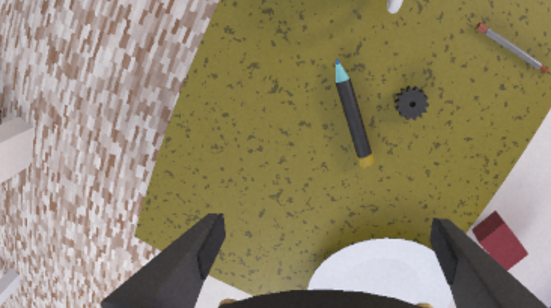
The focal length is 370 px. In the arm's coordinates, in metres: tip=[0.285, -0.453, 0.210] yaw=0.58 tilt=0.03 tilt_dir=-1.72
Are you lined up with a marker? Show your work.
Marker: at (353, 116)
Where the gripper would land: (335, 84)
Error right in the picture ≈ 0.020 m
Error up in the picture ≈ -0.032 m
Picture right, in the arm's axes = (cos(yaw), sin(yaw)) = (cos(0.58), sin(0.58)) = (0.836, 0.548)
Picture up, in the arm's axes = (-sin(yaw), cos(yaw)) = (-0.548, 0.836)
Move = error right × picture right + error up × picture up = 0.020 × (0.836, 0.548) + (-0.032) × (-0.548, 0.836) = (0.034, -0.016) m
Target = tip + move = (0.285, -0.453) + (0.034, -0.016) = (0.319, -0.469) m
Length of the move = √(0.034² + (-0.016)²) = 0.038 m
Lined up (within 0.02 m)? 0.038 ≥ 0.02, so no
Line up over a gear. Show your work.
Gear: at (416, 105)
Where the gripper would land: (335, 84)
Error right in the picture ≈ 0.091 m
Error up in the picture ≈ -0.019 m
Picture right, in the arm's axes = (cos(yaw), sin(yaw)) = (cos(0.58), sin(0.58)) = (0.836, 0.548)
Picture up, in the arm's axes = (-sin(yaw), cos(yaw)) = (-0.548, 0.836)
Move = error right × picture right + error up × picture up = 0.091 × (0.836, 0.548) + (-0.019) × (-0.548, 0.836) = (0.086, 0.034) m
Target = tip + move = (0.285, -0.453) + (0.086, 0.034) = (0.371, -0.419) m
Length of the move = √(0.086² + 0.034²) = 0.092 m
Already lined up (within 0.02 m)? 0.092 ≥ 0.02, so no
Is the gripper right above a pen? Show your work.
Pen: at (511, 47)
Where the gripper would land: (335, 84)
Error right in the picture ≈ 0.201 m
Error up in the picture ≈ 0.057 m
Picture right, in the arm's axes = (cos(yaw), sin(yaw)) = (cos(0.58), sin(0.58)) = (0.836, 0.548)
Picture up, in the arm's axes = (-sin(yaw), cos(yaw)) = (-0.548, 0.836)
Move = error right × picture right + error up × picture up = 0.201 × (0.836, 0.548) + 0.057 × (-0.548, 0.836) = (0.137, 0.158) m
Target = tip + move = (0.285, -0.453) + (0.137, 0.158) = (0.422, -0.295) m
Length of the move = √(0.137² + 0.158²) = 0.209 m
Lined up (within 0.02 m)? 0.209 ≥ 0.02, so no
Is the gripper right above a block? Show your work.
Block: at (499, 241)
Where the gripper would land: (335, 84)
Error right in the picture ≈ 0.219 m
Error up in the picture ≈ -0.186 m
Picture right, in the arm's axes = (cos(yaw), sin(yaw)) = (cos(0.58), sin(0.58)) = (0.836, 0.548)
Picture up, in the arm's axes = (-sin(yaw), cos(yaw)) = (-0.548, 0.836)
Move = error right × picture right + error up × picture up = 0.219 × (0.836, 0.548) + (-0.186) × (-0.548, 0.836) = (0.285, -0.035) m
Target = tip + move = (0.285, -0.453) + (0.285, -0.035) = (0.570, -0.488) m
Length of the move = √(0.285² + (-0.035)²) = 0.287 m
Lined up (within 0.02 m)? 0.287 ≥ 0.02, so no
